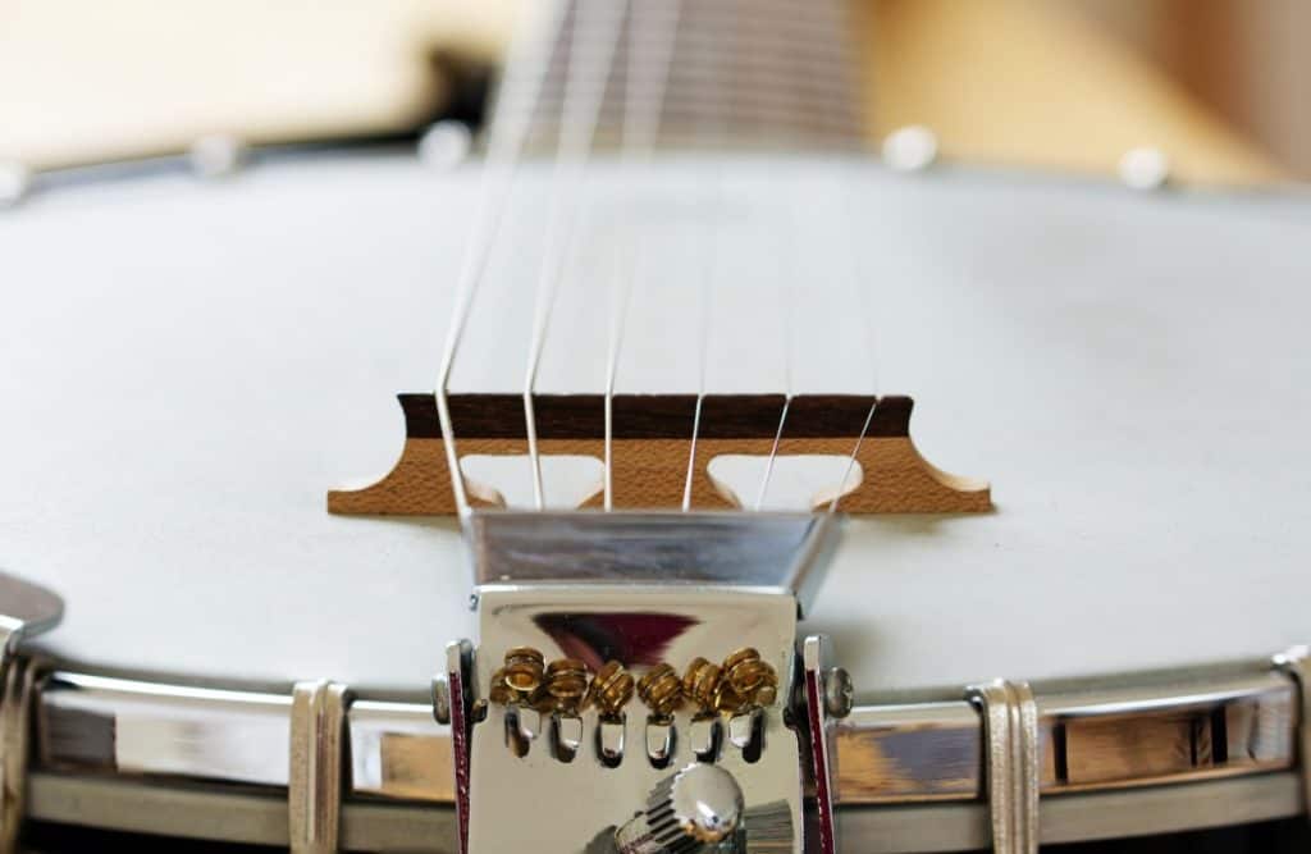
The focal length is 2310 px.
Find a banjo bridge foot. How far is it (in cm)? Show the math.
Pixel: (668, 451)
Opposite edges: (328, 493), (989, 488)
Apparent size = sqrt((989 - 328)**2 + (493 - 488)**2) = 661 px
Real size ~ 8.2 cm
Depth = focal length * real size / apparent size = 2310 * 8.2 / 661 = 28.7 cm
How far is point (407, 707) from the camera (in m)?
0.26
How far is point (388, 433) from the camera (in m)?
0.32
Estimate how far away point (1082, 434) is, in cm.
32.1
